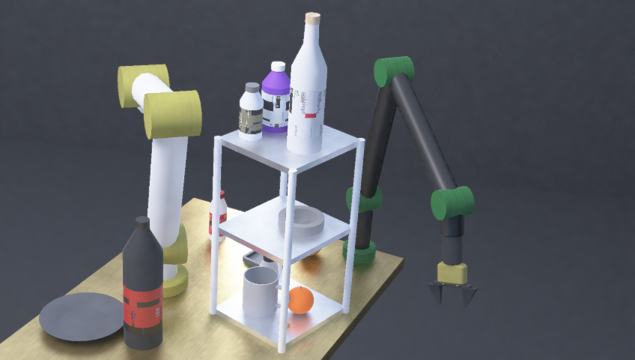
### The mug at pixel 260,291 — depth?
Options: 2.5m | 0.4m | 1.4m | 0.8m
2.5m

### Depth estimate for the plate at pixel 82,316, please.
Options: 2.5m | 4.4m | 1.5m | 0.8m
2.5m

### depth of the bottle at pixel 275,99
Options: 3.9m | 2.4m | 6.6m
2.4m

